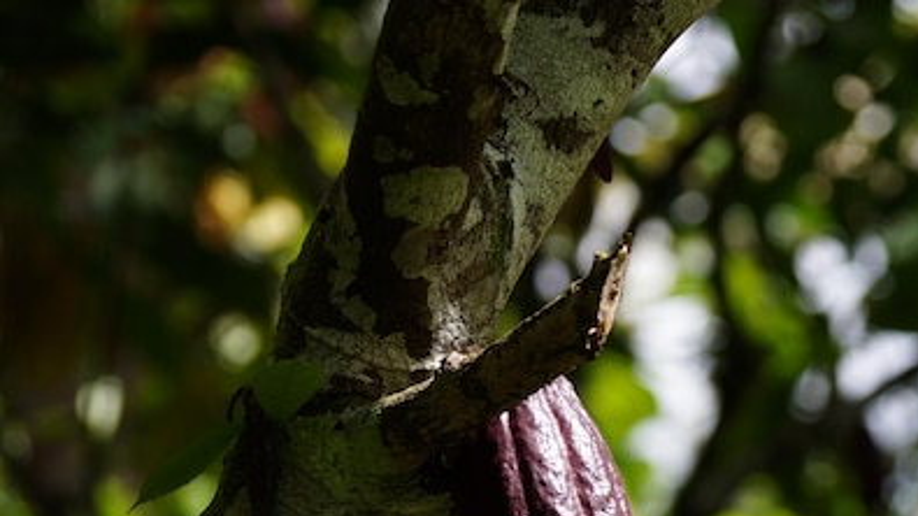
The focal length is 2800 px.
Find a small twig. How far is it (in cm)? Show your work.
Pixel: (510, 363)
Edge pixels: (391, 447), (630, 245)
Apparent span = sqrt((630 - 391)^2 + (447 - 245)^2) = 313 px
Actual span: about 14.5 cm
Depth = focal length * actual span / apparent span = 2800 * 14.5 / 313 = 129.7 cm
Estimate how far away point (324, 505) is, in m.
1.419
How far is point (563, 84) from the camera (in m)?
1.470
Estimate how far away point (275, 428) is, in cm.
143.5
